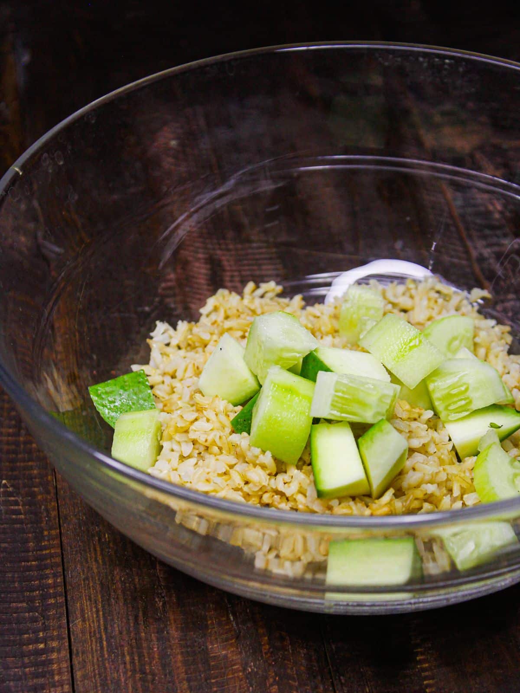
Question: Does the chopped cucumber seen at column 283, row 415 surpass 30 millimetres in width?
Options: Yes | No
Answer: No

